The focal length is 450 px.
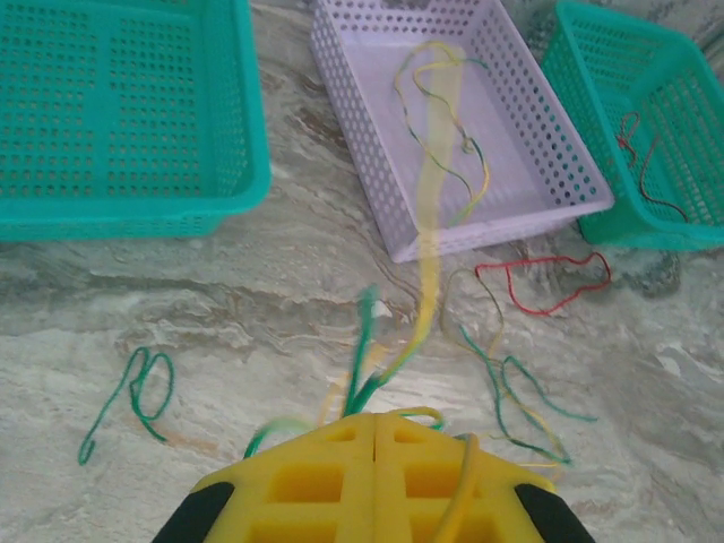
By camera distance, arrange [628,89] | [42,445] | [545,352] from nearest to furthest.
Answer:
[42,445] < [545,352] < [628,89]

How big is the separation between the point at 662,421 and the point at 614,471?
95 millimetres

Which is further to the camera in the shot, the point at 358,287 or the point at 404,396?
the point at 358,287

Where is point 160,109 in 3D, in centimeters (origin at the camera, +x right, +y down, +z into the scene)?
(-20.6, -16.2, 43.7)

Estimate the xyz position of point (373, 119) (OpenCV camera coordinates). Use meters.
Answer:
(0.006, -0.143, 0.416)

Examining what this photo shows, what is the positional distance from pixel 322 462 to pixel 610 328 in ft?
1.734

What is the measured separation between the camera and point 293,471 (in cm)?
7.0

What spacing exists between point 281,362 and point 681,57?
0.724 metres

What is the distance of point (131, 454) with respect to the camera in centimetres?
31.8

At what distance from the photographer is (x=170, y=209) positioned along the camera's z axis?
29.1 centimetres

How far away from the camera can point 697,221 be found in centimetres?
61.6

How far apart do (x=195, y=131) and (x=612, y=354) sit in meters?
0.508

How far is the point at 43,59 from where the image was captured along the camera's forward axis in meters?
0.420

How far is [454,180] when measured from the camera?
0.524m

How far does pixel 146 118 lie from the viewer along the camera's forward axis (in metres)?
0.429

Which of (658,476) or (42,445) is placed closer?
(42,445)

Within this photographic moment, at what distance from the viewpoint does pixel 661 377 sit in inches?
19.87
